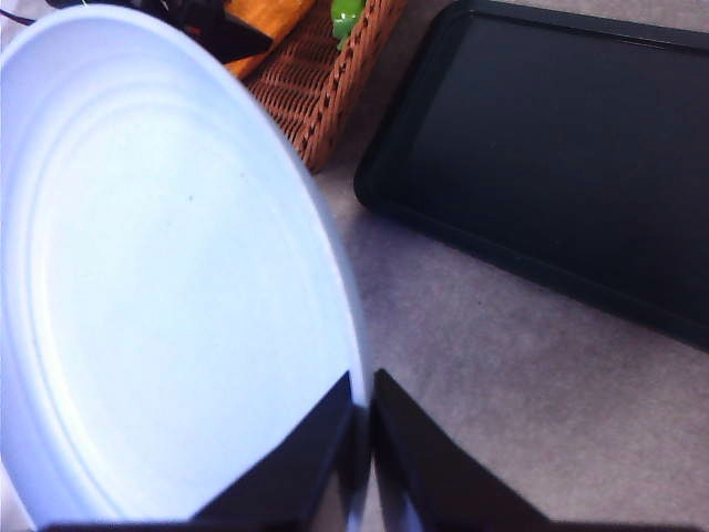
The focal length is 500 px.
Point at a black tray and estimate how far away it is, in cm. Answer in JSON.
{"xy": [540, 143], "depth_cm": 30.4}
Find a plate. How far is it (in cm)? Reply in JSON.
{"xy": [181, 310], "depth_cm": 16.7}
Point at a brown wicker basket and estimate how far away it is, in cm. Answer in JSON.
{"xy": [308, 83], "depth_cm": 38.7}
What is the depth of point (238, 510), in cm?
6.7
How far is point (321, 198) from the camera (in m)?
0.111
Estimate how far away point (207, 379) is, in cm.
16.3
